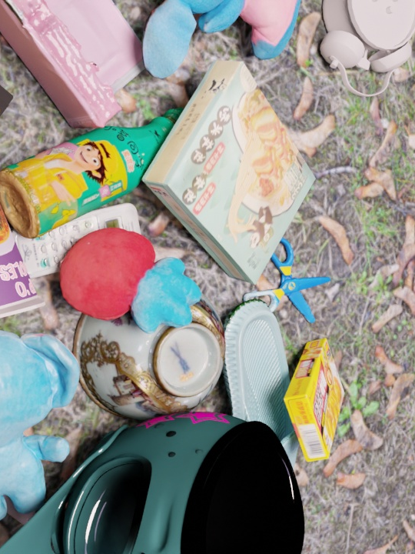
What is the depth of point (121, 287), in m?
0.618
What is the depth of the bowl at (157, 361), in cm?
70.0
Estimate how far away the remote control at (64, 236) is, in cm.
68.4
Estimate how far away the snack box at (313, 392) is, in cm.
78.0
